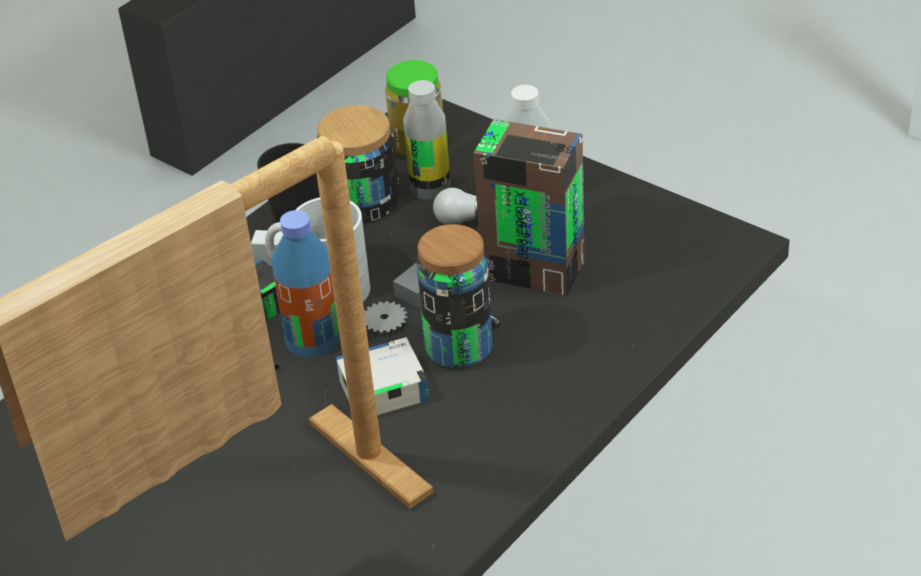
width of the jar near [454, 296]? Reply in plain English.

The real width of the jar near [454, 296] is roughly 0.07 m.

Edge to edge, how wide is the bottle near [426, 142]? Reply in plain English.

Side to side, the width of the bottle near [426, 142] is about 0.05 m.

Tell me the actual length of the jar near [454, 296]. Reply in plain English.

The actual length of the jar near [454, 296] is close to 0.15 m.

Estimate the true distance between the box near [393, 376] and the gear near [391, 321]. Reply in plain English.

The box near [393, 376] and the gear near [391, 321] are 0.11 m apart.

